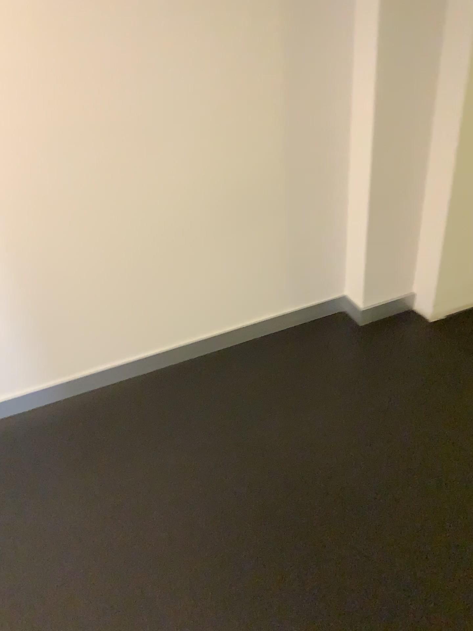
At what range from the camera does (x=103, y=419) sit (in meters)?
1.91

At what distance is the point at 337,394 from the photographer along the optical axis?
6.27 ft

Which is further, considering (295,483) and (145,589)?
(295,483)

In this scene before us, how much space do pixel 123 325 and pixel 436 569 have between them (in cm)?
128

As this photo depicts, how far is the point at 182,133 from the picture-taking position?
1.65m

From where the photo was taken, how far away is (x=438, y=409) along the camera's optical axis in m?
1.80

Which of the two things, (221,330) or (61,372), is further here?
(221,330)

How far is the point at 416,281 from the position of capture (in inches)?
85.4

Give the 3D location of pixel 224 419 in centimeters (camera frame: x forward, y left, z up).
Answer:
(186, 5, -37)

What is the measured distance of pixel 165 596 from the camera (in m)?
1.37

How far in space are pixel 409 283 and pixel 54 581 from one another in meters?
1.68

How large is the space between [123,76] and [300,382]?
1.20 metres

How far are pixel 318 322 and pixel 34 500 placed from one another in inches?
50.5

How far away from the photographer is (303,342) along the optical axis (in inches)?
85.0

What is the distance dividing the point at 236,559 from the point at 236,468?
0.30 meters

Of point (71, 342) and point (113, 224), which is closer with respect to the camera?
point (113, 224)

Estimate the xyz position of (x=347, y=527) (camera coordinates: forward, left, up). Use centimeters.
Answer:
(148, -31, -61)

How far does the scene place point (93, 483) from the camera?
169 centimetres

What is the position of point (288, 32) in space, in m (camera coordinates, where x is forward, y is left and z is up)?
(1.60, -0.16, 0.86)

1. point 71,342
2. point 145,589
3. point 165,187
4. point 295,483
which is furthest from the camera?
point 71,342

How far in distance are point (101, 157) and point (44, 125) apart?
0.18 m

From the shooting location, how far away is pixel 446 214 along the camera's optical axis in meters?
1.94

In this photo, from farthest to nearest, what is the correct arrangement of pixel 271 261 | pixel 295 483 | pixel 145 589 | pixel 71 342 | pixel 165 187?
1. pixel 271 261
2. pixel 71 342
3. pixel 165 187
4. pixel 295 483
5. pixel 145 589
